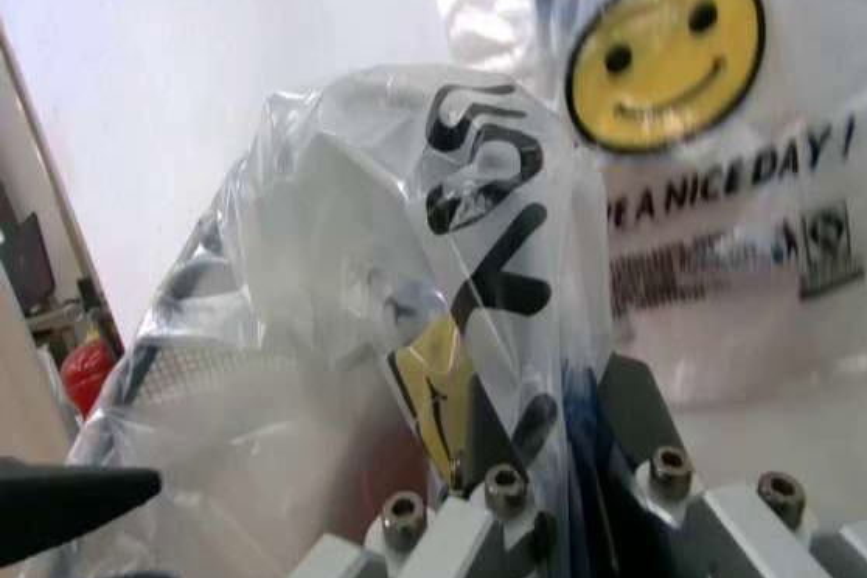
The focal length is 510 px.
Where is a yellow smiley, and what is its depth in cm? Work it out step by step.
Position in the image: (668, 59)
Edge pixels: (571, 62), (760, 62)
Apparent size = 760 - 571 = 189 px
Real size ≈ 11.9 cm
Depth = focal length * real size / apparent size = 510 * 11.9 / 189 = 32.1 cm
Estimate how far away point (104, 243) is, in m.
0.692
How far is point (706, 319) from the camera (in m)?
0.362
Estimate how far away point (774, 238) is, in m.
0.325
